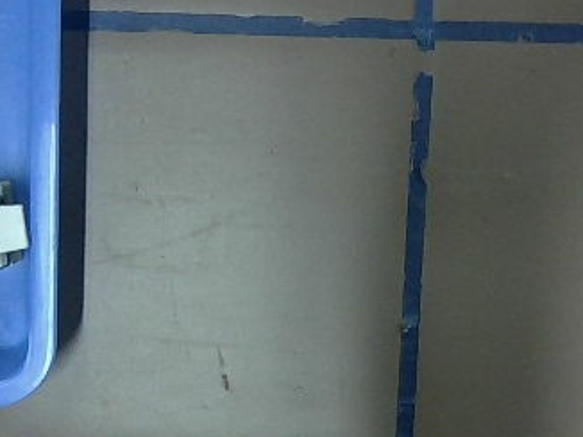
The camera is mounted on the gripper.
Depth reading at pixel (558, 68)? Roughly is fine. Maybe 17 inches.
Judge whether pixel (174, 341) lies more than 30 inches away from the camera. No.
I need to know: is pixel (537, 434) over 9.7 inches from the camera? Yes.
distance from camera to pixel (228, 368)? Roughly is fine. That's 18 inches.
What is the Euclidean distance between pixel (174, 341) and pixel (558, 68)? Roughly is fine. It's about 10 inches.
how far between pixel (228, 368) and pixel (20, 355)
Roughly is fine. Roughly 4 inches in a straight line.
